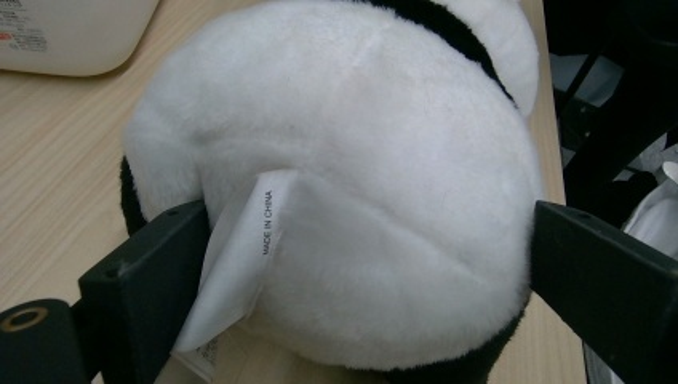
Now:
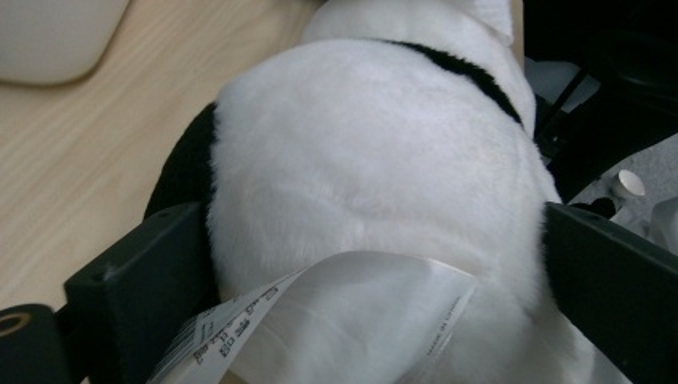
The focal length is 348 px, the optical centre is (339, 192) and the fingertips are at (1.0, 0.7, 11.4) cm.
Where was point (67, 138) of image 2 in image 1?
[106, 122]
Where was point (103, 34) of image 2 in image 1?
[138, 28]
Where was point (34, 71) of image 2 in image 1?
[77, 60]
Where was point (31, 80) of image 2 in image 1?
[74, 73]
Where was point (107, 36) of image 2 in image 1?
[142, 30]
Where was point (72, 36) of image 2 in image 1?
[111, 26]
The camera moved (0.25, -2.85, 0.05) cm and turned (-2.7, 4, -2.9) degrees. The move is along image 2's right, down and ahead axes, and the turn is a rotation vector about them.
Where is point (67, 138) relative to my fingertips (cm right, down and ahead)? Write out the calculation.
Match in image 1: (106, 122)
Lens distortion: small
Corrected for the turn = (106, 122) rotated by (2.7, -4, 2.9) degrees = (71, 88)
Shift in y = 88 - 138 = -50 px
Pixels from centre = 88 - 192 = -104 px
Depth = (focal length * move down - pixels from centre * move ahead) / shift = (348 * (-2.85) - (-104) * 0.05) / (-50) = (-991.8 - (-5.2)) / (-50) = -986.6 / (-50) = 19.7 cm
Right of the camera = (x - centre x) * depth / focal length = (67 - 339) * 19.7 / 348 = -15.4 cm
Down from the camera = (y - centre y) * depth / focal length = (138 - 192) * 19.7 / 348 = -3.1 cm
From the fingertips = (right, down, depth) - fingertips = (-15.4, -3.1, 19.7) - (1.0, 0.7, 11.4) = (-16.4, -3.8, 8.3) cm
Would closing now pinch that exact spot? no
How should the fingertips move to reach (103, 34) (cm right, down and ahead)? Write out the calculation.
Match in image 1: (138, 28)
Lens distortion: small
Corrected for the turn = (138, 28) rotated by (2.7, -4, 2.9) degrees = (108, -12)
Shift in y = -12 - 34 = -46 px
Pixels from centre = -12 - 192 = -204 px
Depth = (focal length * move down - pixels from centre * move ahead) / shift = (348 * (-2.85) - (-204) * 0.05) / (-46) = (-991.8 - (-10.2)) / (-46) = -981.6 / (-46) = 21.3 cm
Right of the camera: about -14.6 cm
Down from the camera: about -9.8 cm
From the fingertips = (right, down, depth) - fingertips = (-14.6, -9.8, 21.3) - (1.0, 0.7, 11.4) = (-15.6, -10.5, 9.9) cm
Would closing now pinch that exact spot? no
